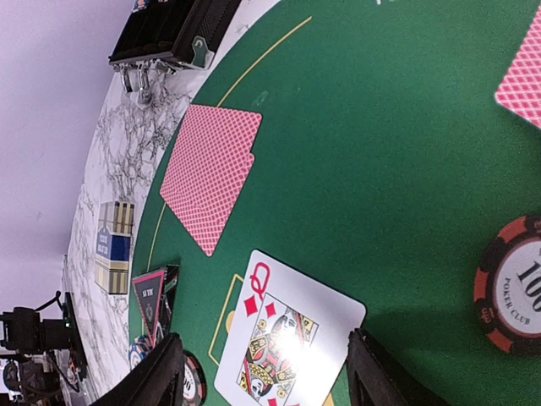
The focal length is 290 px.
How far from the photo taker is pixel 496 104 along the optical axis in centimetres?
7.1

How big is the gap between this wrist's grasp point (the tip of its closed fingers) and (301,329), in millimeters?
24

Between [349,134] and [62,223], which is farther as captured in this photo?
[62,223]

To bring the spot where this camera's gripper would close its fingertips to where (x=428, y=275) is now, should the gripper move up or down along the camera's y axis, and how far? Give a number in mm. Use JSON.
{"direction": "up", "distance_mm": 28}

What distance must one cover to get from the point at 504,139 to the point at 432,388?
0.08 m

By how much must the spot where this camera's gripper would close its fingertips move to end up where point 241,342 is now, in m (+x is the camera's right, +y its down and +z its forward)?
(-0.012, 0.020, 0.042)

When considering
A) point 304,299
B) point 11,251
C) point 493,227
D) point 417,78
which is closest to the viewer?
point 493,227

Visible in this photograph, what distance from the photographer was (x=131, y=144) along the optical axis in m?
0.30

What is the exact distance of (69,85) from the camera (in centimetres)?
46.4

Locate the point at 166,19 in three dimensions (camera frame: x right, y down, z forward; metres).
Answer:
(-0.098, -0.185, 0.246)

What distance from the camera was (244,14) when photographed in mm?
187

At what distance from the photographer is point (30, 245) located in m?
0.54

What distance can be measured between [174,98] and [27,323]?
1.585 feet

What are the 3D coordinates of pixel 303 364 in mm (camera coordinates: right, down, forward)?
(17, 68, 108)

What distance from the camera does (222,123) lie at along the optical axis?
17.4cm

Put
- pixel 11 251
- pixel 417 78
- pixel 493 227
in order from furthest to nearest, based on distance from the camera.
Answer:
1. pixel 11 251
2. pixel 417 78
3. pixel 493 227

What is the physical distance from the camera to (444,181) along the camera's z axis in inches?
3.27

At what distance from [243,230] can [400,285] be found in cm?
8.2

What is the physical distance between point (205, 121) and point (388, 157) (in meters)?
0.13

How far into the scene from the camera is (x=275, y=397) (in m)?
0.11

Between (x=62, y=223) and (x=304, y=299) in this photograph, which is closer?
(x=304, y=299)

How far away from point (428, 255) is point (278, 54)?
0.13 metres

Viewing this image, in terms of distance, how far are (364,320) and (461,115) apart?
80 millimetres

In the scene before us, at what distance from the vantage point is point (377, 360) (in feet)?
0.23

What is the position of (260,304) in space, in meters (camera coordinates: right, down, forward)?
(-0.001, 0.049, 0.130)

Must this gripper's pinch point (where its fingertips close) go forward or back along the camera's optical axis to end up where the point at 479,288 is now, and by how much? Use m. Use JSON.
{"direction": "back", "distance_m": 0.029}
